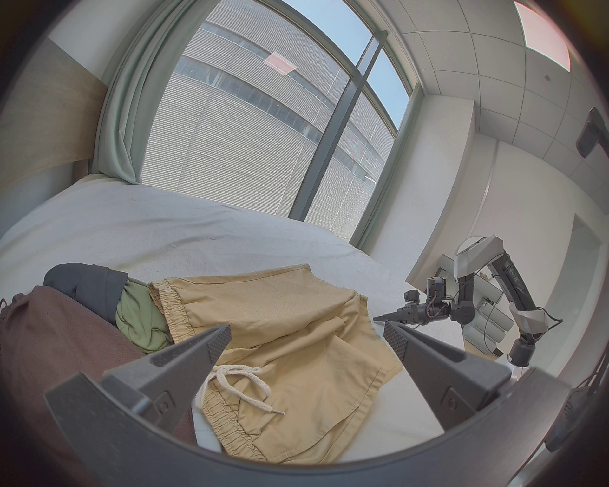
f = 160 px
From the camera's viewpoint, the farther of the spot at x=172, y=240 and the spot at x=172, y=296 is the spot at x=172, y=240.
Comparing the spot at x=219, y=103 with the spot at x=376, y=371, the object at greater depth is the spot at x=219, y=103.
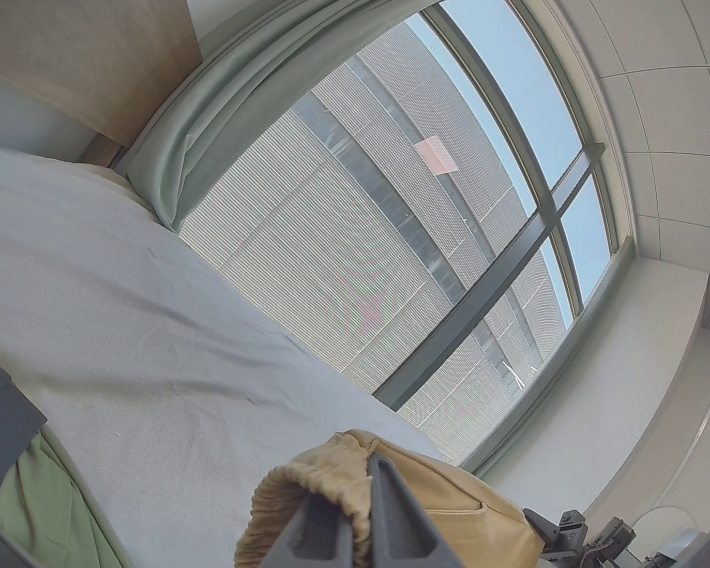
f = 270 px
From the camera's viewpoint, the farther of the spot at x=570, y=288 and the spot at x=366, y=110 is the spot at x=570, y=288.
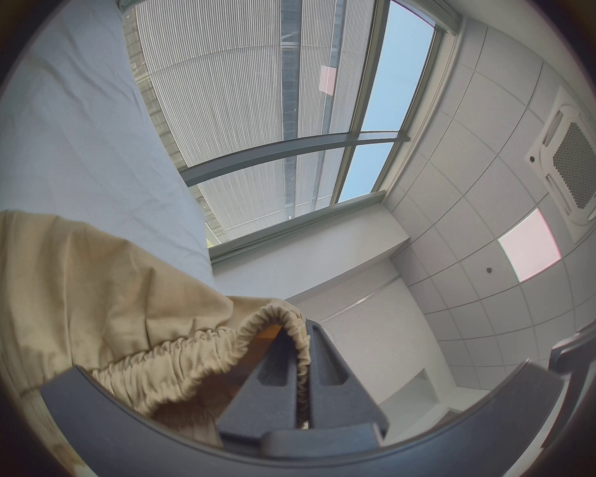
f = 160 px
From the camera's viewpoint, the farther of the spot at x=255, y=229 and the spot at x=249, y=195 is the spot at x=255, y=229.
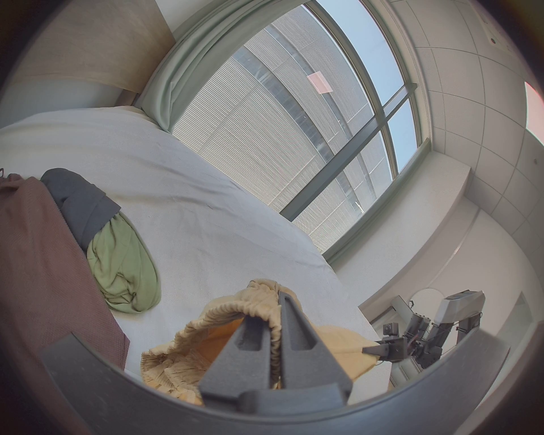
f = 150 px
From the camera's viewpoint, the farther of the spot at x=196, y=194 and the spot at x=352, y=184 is the spot at x=352, y=184.
